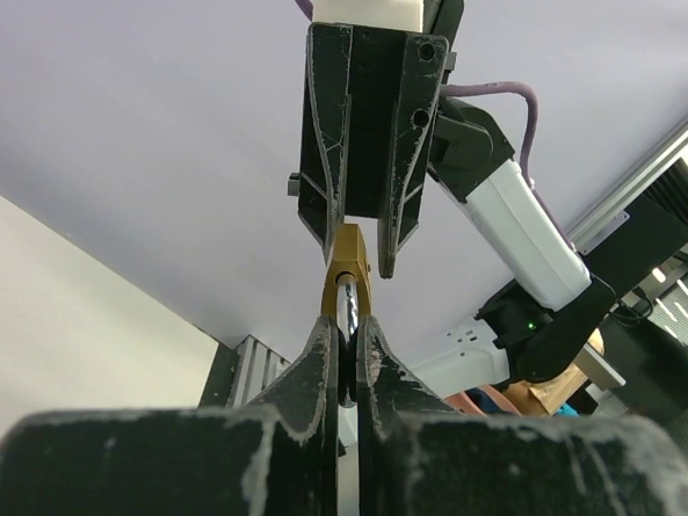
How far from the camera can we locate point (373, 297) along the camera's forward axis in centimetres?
79.3

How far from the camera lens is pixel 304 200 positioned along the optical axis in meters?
0.255

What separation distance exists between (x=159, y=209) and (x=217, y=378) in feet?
0.897

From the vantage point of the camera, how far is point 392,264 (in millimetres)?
199

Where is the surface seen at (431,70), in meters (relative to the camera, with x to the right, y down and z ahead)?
(0.043, -0.092, 0.221)

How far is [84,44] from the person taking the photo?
61.5cm

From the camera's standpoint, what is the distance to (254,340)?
0.791 metres

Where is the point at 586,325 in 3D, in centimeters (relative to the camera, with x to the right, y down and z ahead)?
(24.2, 6.7, 44.1)

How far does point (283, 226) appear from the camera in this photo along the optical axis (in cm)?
72.8

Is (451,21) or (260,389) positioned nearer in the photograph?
(260,389)

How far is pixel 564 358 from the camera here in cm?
45.4

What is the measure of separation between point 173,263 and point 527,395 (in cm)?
87.2

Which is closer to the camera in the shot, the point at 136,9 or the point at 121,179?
the point at 136,9

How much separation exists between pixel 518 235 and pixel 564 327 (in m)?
0.116

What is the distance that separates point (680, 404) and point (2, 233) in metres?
4.170

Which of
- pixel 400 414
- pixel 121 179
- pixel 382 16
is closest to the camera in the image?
pixel 400 414

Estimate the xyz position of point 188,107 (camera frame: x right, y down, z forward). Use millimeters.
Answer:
(-222, -215, 653)

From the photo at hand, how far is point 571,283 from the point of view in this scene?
1.398 ft

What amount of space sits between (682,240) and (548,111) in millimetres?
363

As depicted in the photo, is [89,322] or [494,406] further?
[494,406]

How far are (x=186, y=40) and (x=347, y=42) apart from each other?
1.627ft

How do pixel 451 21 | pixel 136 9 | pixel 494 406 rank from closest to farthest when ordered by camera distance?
pixel 451 21 < pixel 136 9 < pixel 494 406

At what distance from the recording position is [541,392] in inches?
41.97
